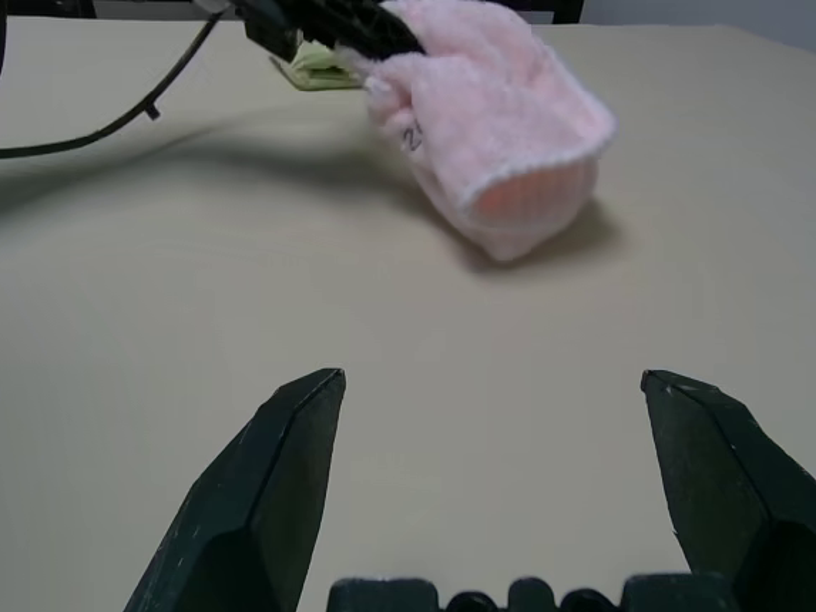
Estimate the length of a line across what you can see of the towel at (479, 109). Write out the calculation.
Actual size: about 11.1 cm
Edge pixels: (413, 172), (549, 46)
Size in pixels = sqrt((549 - 413)^2 + (172 - 46)^2) = 185 px
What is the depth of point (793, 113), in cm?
65.0
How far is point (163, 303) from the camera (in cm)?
25.5
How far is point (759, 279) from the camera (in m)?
0.338
